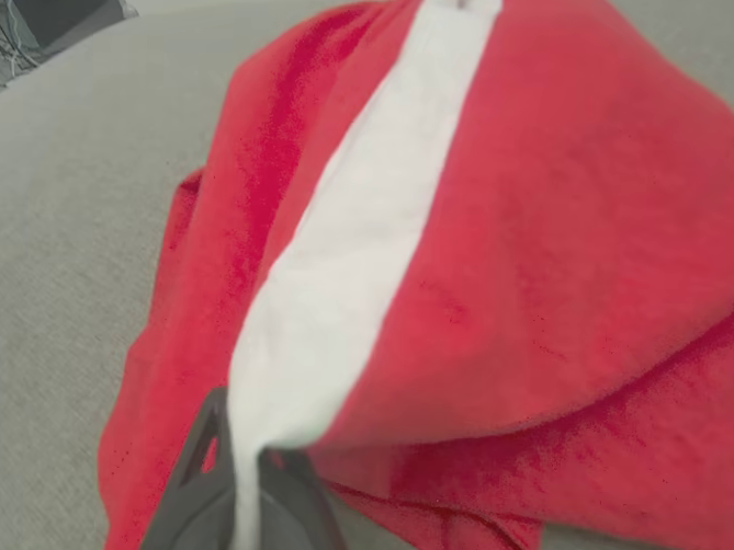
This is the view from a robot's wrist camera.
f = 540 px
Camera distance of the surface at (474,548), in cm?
13.2 cm.
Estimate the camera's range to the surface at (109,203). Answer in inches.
11.0 in.
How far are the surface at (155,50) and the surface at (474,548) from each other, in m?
0.462 m.
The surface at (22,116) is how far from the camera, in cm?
42.0 cm.
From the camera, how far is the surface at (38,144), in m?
0.364 m.
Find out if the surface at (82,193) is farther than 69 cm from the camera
No.
